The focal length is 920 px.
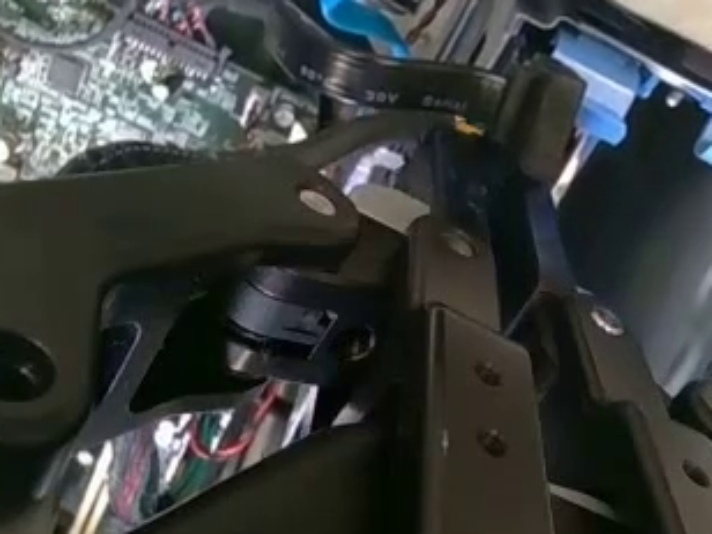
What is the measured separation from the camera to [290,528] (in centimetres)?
7.7

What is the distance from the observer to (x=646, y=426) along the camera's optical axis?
3.88 inches

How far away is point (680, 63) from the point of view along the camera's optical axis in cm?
15.0

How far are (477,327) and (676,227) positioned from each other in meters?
0.138

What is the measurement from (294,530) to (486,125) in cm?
7.1

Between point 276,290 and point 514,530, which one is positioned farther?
point 276,290

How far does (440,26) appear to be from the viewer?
205 mm

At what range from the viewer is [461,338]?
3.82 inches

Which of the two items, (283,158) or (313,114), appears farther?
(313,114)

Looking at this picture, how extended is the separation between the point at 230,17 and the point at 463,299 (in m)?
0.214

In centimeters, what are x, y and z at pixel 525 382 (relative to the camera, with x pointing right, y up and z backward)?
(1.8, -1.2, -9.5)

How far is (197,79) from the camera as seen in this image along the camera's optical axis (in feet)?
1.014

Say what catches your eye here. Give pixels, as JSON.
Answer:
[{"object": "disk wire", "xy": [539, 102]}]

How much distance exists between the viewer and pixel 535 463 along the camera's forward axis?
0.278 ft

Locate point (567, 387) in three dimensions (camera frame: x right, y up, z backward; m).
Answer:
(0.026, -0.015, -0.113)

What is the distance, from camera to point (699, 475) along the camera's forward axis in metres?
0.095

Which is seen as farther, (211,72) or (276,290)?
(211,72)

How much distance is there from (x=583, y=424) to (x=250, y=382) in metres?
0.040
